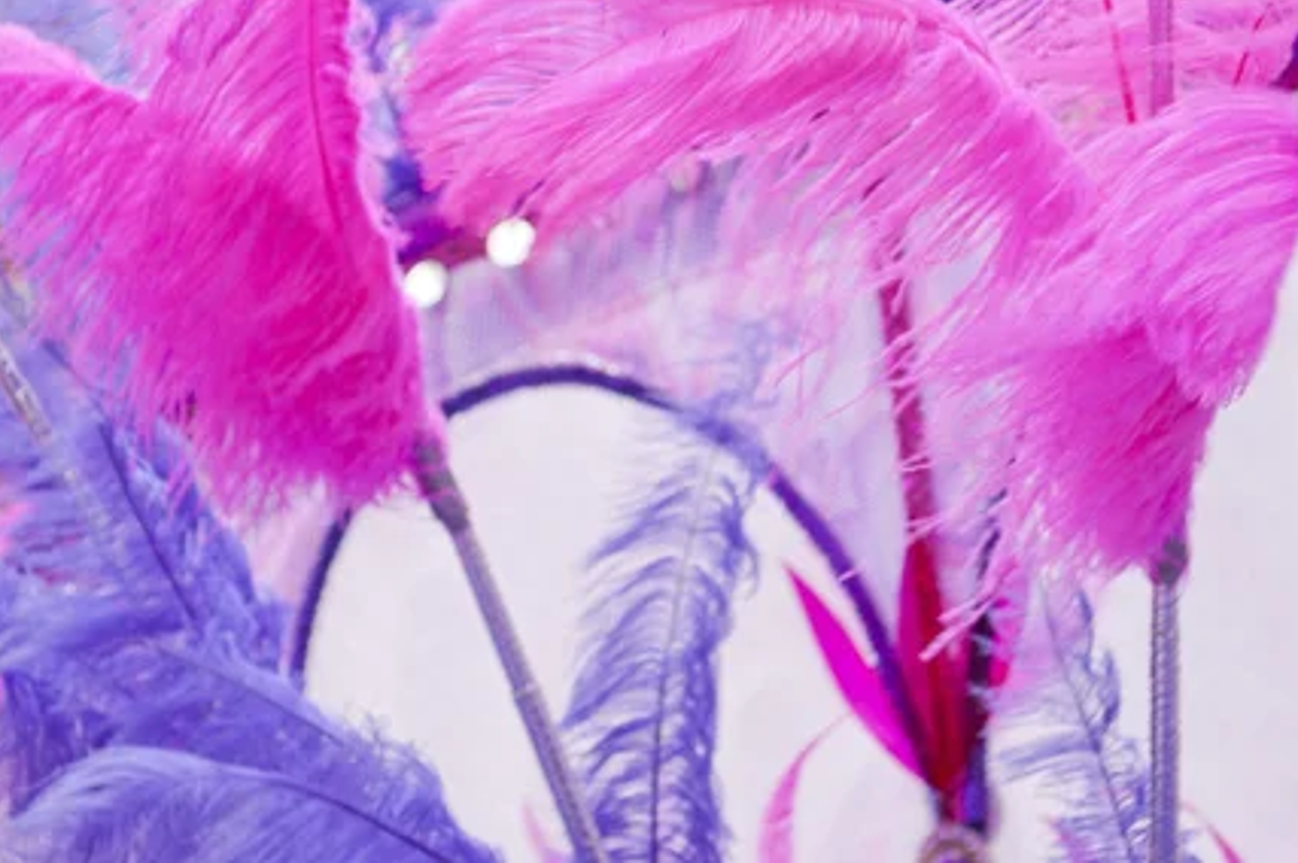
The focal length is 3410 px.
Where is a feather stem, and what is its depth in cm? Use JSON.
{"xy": [922, 572], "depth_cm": 206.9}
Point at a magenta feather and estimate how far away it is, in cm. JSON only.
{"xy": [731, 80], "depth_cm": 154.6}
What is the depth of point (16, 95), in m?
1.74
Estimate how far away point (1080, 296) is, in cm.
159.3
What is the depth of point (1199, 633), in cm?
205.1
